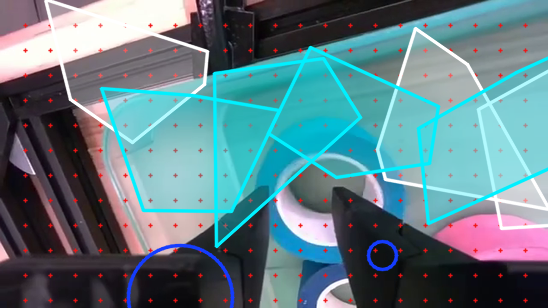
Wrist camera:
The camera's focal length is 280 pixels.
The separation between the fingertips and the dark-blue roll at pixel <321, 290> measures 0.050 m.
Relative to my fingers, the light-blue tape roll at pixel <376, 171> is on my right.
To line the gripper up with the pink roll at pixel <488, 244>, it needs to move 0.077 m right.
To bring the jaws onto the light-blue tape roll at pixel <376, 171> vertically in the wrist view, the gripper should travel 0.014 m up.
